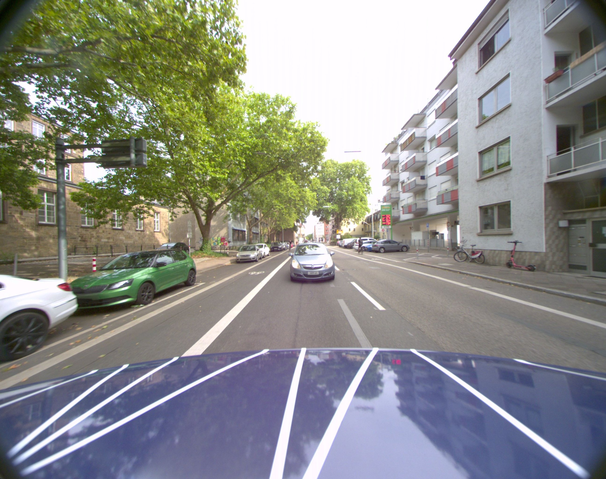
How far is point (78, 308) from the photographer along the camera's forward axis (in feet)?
14.8

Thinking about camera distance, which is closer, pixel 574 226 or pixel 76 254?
pixel 574 226

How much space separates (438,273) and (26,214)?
3112cm

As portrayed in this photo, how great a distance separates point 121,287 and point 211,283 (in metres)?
4.05

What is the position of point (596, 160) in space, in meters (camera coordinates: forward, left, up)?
(6.82, -9.35, 2.60)

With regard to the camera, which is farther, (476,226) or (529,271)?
(476,226)

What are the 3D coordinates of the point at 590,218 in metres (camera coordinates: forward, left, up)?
(7.35, -9.88, 0.80)

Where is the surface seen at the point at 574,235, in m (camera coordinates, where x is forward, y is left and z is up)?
(7.93, -10.08, 0.24)

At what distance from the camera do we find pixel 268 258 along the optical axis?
2161 cm

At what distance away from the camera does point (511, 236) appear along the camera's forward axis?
952 cm

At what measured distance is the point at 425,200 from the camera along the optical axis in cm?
2509

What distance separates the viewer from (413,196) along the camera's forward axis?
28717 millimetres

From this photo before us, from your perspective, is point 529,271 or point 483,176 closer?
point 529,271

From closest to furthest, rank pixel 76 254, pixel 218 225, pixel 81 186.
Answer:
pixel 81 186
pixel 76 254
pixel 218 225

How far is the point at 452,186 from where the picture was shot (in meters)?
20.9

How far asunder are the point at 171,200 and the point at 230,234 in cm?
1591

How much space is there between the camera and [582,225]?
783 cm

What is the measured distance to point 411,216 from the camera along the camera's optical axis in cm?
2902

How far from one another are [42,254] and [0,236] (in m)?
2.98

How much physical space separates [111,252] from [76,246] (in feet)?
13.4

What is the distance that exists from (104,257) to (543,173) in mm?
31600

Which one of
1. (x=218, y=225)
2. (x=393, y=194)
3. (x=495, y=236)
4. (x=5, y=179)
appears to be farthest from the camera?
(x=218, y=225)

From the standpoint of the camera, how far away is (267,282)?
8.67m
